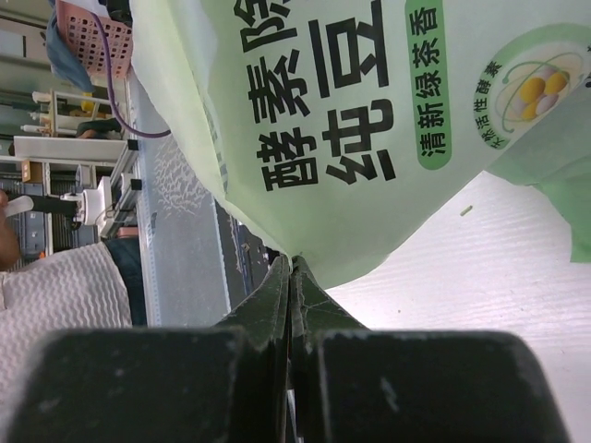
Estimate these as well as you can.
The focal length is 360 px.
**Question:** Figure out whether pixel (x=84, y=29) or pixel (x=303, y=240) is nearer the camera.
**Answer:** Pixel (x=303, y=240).

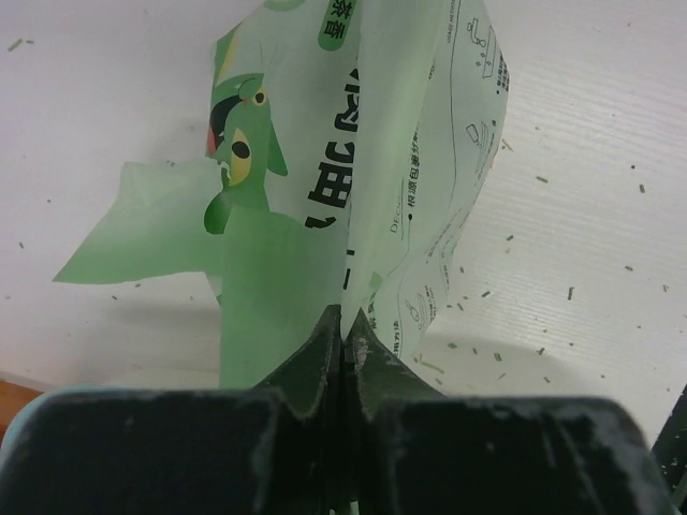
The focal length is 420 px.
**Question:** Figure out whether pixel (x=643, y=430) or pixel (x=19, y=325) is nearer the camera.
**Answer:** Pixel (x=643, y=430).

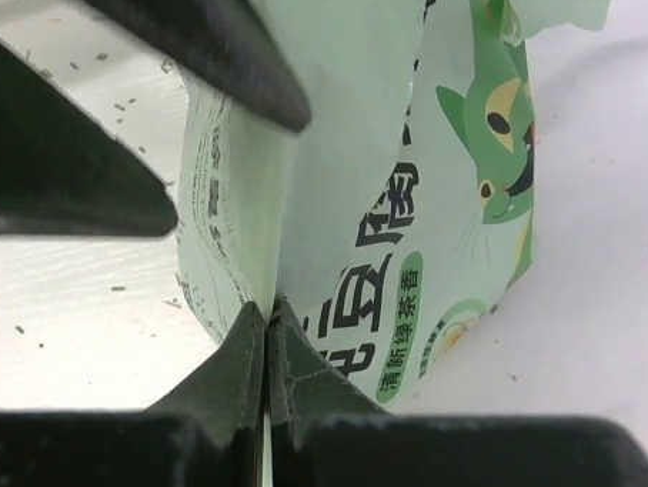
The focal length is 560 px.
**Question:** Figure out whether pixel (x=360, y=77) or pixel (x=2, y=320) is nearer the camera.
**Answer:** Pixel (x=360, y=77).

